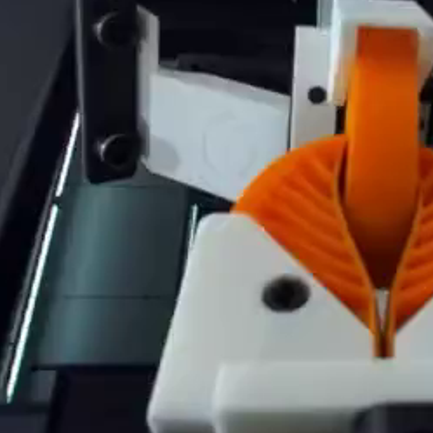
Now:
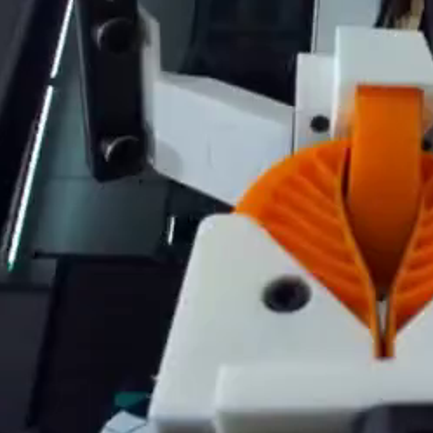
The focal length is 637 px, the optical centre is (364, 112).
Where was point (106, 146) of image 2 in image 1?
[100, 146]
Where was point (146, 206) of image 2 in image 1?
[151, 317]
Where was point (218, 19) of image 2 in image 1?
hidden
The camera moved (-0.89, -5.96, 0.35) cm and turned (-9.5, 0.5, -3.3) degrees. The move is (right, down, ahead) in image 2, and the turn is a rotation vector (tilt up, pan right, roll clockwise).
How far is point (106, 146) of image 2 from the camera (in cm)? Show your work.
Same point in image 1: (100, 146)
Lens distortion: small
With the camera's turn undone = (100, 146) rotated by (9.5, -0.5, 3.3) degrees = (93, 24)
Parallax in y = 24 - 146 = -122 px
Pixels from centre = 24 - 112 = -88 px
Depth = (focal length * move down - pixels from centre * move ahead) / parallax = (637 * (-5.96) - (-88) * 0.35) / (-122) = (-3796.52 - (-30.8)) / (-122) = -3765.72 / (-122) = 30.9 cm
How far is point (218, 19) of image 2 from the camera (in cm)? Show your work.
Same point in image 1: hidden, so can't triangulate
Depth by eye ≈ 306.5 cm
